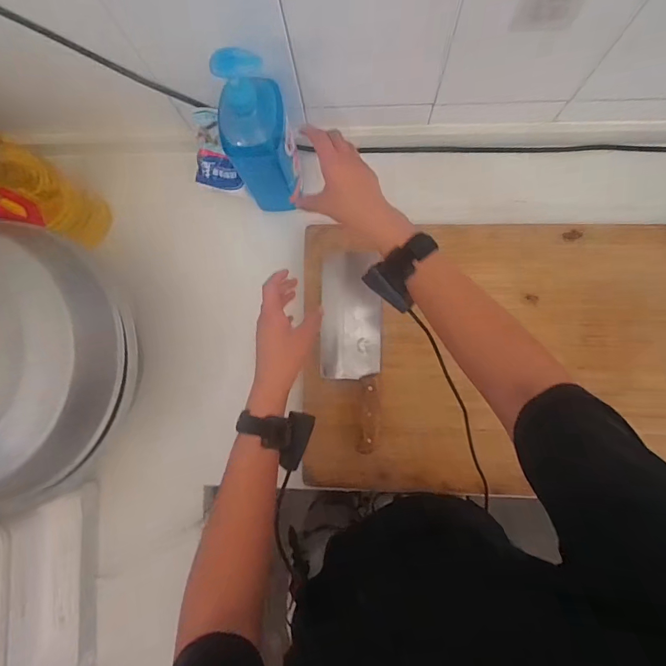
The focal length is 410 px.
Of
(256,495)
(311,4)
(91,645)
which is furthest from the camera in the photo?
(91,645)

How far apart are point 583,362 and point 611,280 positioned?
0.170 m

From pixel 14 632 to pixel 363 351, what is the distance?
660mm

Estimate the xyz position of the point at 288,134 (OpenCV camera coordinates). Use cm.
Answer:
(-6.2, -27.4, 56.1)

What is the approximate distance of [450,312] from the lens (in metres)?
0.427

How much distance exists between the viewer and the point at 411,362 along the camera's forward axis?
644 millimetres

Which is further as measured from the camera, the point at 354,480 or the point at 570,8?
the point at 354,480

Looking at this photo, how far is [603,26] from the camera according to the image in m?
0.472

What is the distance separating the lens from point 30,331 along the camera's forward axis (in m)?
0.468

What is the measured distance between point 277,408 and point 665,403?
662mm

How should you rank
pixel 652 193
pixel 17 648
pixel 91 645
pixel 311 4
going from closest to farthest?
pixel 311 4
pixel 17 648
pixel 91 645
pixel 652 193

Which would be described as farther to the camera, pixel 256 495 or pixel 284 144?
pixel 284 144

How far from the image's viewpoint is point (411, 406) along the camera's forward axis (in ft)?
2.122

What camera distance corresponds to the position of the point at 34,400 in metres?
0.469

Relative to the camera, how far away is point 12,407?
1.534ft

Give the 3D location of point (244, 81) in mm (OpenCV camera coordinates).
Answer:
(-103, -293, 473)

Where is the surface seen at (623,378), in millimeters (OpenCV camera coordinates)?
(489, 77, 681)

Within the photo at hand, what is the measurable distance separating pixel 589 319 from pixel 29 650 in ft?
3.285

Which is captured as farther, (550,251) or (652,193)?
(652,193)

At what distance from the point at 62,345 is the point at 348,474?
45.4 cm

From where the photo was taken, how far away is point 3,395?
0.466 meters

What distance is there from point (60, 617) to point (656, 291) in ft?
3.706

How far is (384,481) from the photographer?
66.7cm
